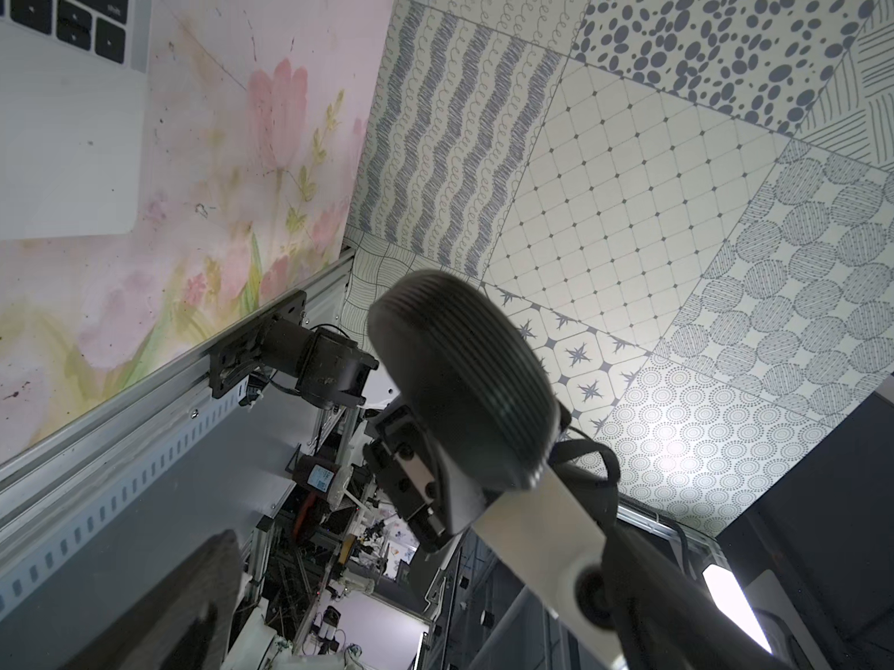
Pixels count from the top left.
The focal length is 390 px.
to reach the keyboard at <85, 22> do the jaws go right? Nope.
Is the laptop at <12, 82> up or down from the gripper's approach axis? Up.
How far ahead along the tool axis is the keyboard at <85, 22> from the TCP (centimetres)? 18.2 cm.
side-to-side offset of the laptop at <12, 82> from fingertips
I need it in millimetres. 189 mm left.
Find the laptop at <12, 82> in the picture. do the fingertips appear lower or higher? Lower.
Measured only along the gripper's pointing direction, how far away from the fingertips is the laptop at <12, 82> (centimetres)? 14.7 cm.
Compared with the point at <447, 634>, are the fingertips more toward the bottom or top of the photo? Top.
